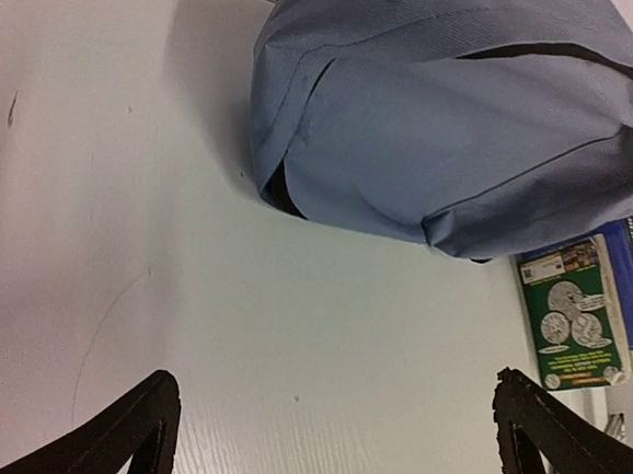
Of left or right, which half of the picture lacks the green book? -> Left.
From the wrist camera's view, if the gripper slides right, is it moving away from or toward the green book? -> Toward.
